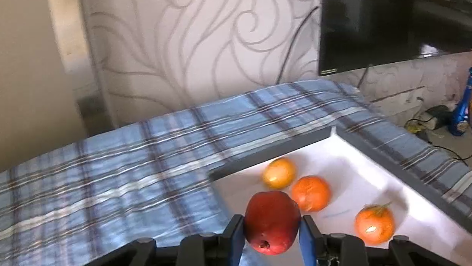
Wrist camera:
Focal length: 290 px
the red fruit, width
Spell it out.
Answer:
Three centimetres.
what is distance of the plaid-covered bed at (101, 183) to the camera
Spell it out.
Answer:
Thirty-two centimetres.
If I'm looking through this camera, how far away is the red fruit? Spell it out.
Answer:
Thirteen centimetres.
